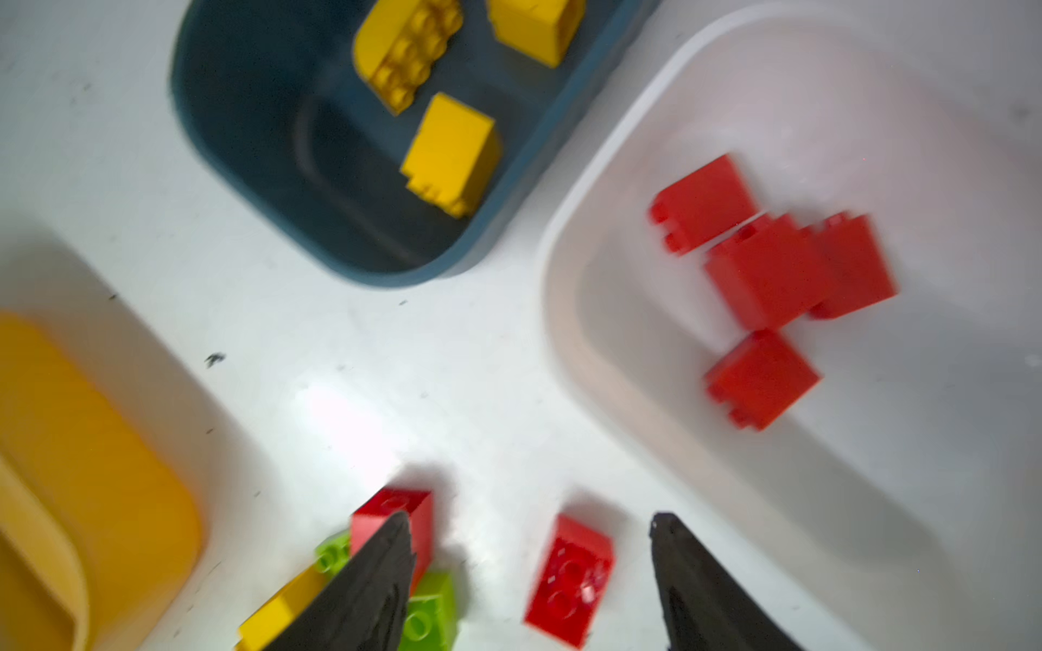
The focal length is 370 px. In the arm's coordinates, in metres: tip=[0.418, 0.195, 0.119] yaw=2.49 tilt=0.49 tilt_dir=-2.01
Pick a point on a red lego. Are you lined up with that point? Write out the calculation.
Red lego: pixel (569, 581)
Where the gripper would land: (545, 423)
Offset right in the image ≈ 0.013 m
Offset up in the image ≈ -0.070 m
Image right, in the arm's axes = (cos(yaw), sin(yaw)) = (cos(2.49), sin(2.49)) = (-0.795, 0.606)
Image up, in the arm's axes = (-sin(yaw), cos(yaw)) = (-0.606, -0.795)
Move = offset right · image right + offset up · image up = 0.013 · (-0.795, 0.606) + (-0.070) · (-0.606, -0.795) = (0.032, 0.064) m
Target = tip + move = (0.418, 0.195) + (0.032, 0.064) = (0.450, 0.259) m
Length of the move = √(0.032² + 0.064²) = 0.072 m
Lined up (within 0.02 m)? 0.072 ≥ 0.02, so no
